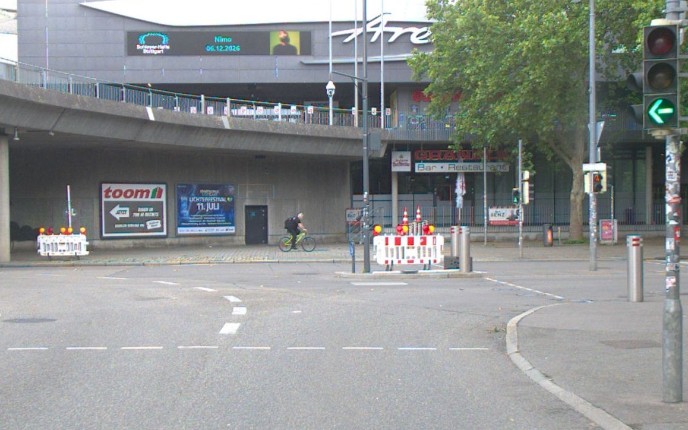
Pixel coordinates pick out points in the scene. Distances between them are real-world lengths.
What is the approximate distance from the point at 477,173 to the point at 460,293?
37256 millimetres

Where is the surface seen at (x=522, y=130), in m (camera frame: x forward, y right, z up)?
(48.63, 8.99, 4.06)

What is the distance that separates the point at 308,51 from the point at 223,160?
14.1m

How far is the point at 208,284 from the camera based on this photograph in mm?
25562

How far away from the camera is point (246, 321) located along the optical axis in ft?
51.4

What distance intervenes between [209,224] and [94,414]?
147ft

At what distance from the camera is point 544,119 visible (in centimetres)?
4503

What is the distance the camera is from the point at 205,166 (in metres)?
52.2

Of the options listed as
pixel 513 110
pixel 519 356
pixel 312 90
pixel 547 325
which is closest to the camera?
pixel 519 356

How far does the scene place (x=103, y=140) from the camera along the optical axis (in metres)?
43.3

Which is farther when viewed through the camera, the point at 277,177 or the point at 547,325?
the point at 277,177

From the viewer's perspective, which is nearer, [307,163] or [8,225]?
[8,225]

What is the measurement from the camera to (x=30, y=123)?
127 ft

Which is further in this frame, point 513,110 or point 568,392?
point 513,110

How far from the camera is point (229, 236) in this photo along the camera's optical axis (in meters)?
53.1

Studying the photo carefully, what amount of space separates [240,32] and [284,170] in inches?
502

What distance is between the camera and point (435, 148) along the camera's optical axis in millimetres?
57197

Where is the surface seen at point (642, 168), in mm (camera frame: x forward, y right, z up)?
(60027, 18554, 2729)

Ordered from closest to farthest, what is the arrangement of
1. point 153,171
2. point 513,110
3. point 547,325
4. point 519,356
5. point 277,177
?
1. point 519,356
2. point 547,325
3. point 513,110
4. point 153,171
5. point 277,177

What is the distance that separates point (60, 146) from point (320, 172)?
54.1 feet

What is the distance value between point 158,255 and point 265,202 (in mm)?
10826

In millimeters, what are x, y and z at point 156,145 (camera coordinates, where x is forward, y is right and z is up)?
(45821, -8973, 3195)

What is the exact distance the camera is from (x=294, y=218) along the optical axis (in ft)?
149
